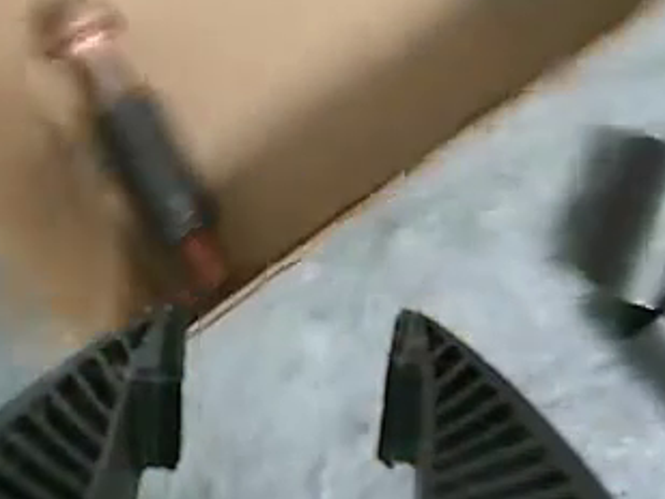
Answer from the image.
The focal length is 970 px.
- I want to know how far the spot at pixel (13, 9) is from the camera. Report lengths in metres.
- 0.24 m
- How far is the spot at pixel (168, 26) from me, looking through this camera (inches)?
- 9 in
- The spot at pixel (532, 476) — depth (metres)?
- 0.10 m
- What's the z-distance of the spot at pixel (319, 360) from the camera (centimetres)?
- 24 cm
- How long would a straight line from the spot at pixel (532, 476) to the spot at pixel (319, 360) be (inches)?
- 6 in
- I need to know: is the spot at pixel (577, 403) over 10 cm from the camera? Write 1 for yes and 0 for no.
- 1
